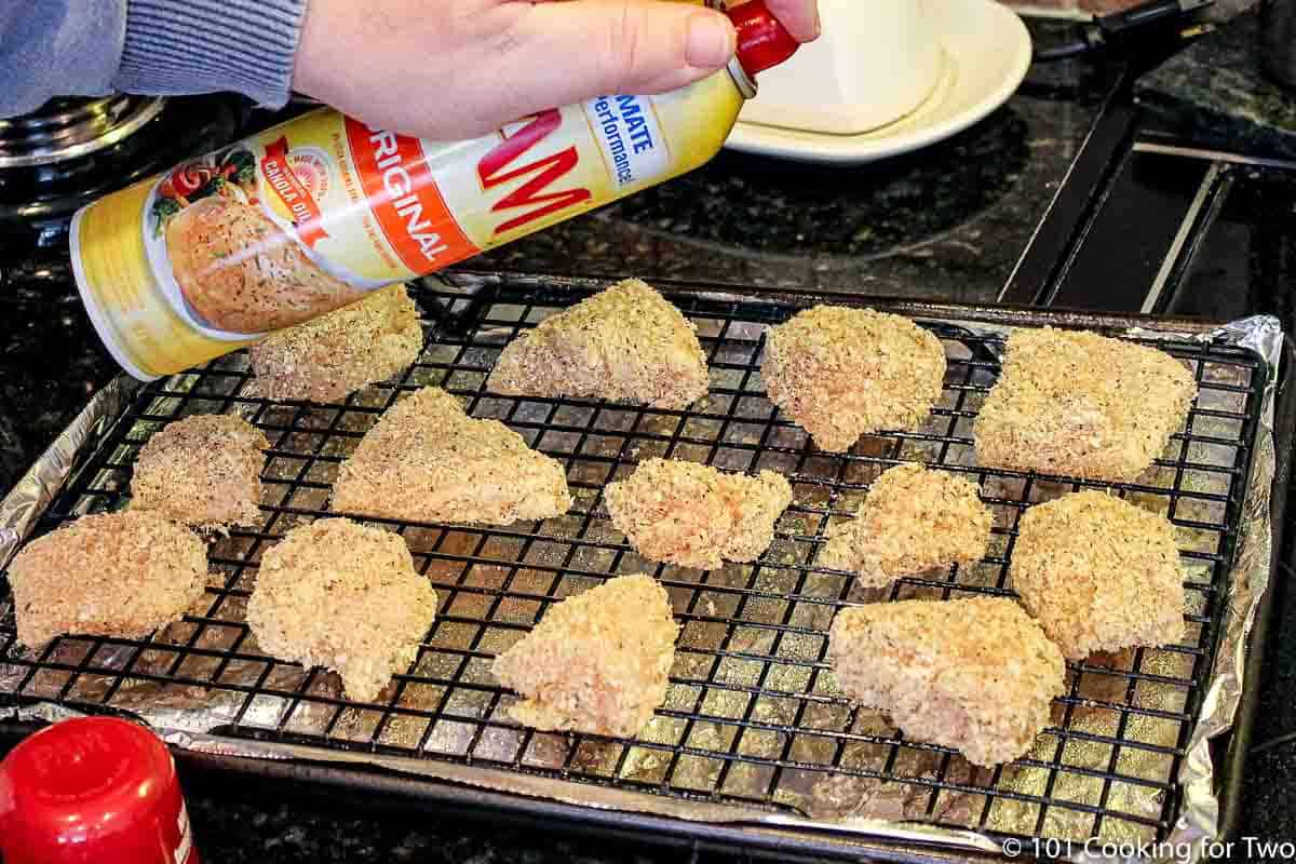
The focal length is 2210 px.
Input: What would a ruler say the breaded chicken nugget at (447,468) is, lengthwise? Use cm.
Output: 6 cm
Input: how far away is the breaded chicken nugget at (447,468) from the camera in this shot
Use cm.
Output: 63 cm
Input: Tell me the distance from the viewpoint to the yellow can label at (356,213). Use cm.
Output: 60 cm
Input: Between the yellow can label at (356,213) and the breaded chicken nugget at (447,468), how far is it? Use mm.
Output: 82 mm
